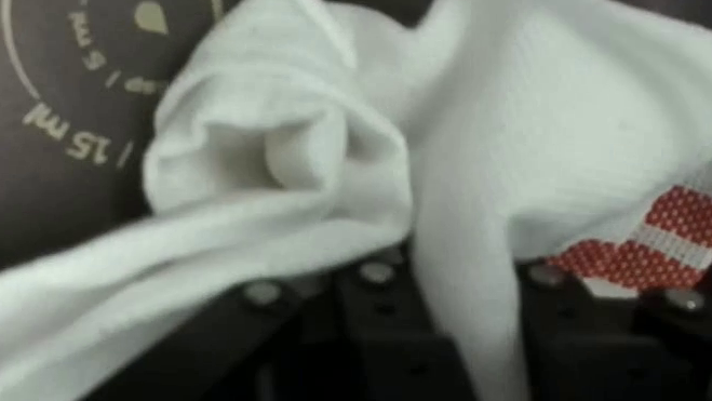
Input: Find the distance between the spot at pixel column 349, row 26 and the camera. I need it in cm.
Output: 16.3
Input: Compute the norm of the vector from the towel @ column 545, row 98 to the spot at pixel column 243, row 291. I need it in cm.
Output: 6.6
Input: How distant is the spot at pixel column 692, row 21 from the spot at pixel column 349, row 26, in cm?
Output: 8.8
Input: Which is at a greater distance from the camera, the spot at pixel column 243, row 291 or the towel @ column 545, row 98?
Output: towel @ column 545, row 98
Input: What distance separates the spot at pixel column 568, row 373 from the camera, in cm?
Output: 10.7
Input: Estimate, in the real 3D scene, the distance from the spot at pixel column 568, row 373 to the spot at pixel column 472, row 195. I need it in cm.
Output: 4.1
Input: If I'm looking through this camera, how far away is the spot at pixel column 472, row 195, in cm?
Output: 14.0
